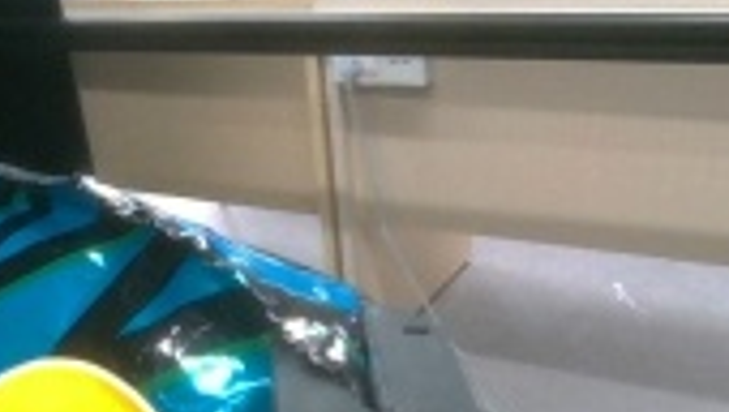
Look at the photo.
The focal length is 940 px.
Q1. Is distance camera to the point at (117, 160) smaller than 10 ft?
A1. yes

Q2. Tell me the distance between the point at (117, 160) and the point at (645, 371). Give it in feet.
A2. Approximately 3.6 ft.

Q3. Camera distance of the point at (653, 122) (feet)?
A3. Roughly 4.7 ft.

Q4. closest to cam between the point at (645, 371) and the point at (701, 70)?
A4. The point at (701, 70) is closer to the camera.

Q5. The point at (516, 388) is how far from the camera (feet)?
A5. Looks like 5.7 ft.

